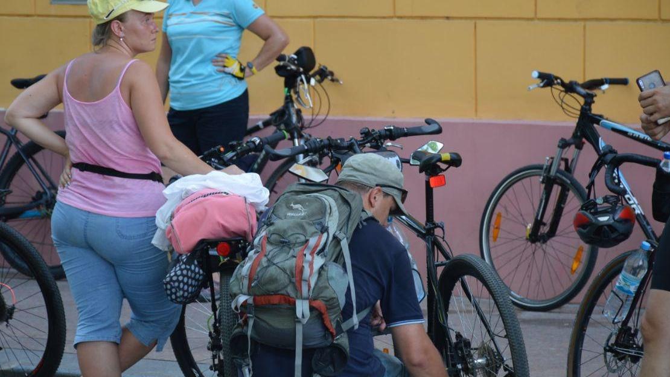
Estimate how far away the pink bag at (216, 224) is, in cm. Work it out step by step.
Edge pixels: (165, 229), (257, 211)
True size ≈ 34.5 cm
Apparent size = √((257 - 165)² + (229 - 211)²) = 94 px
Focal length ≈ 2120 px
Depth = focal length × true size / apparent size = 2120 × 34.5 / 94 = 778.1 cm
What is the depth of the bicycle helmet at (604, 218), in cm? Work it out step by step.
Edge pixels: (573, 221), (635, 221)
True size ≈ 28.7 cm
Apparent size = 635 - 573 = 62 px
Depth = focal length × true size / apparent size = 2120 × 28.7 / 62 = 981.4 cm
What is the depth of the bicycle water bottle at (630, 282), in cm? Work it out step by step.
Edge pixels: (646, 241), (610, 322)
True size ≈ 36.5 cm
Apparent size = √((646 - 610)² + (322 - 241)²) = 89 px
Depth = focal length × true size / apparent size = 2120 × 36.5 / 89 = 869.4 cm
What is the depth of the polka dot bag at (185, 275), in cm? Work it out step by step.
Edge pixels: (185, 253), (185, 305)
True size ≈ 19.2 cm
Apparent size = 305 - 253 = 52 px
Depth = focal length × true size / apparent size = 2120 × 19.2 / 52 = 782.8 cm
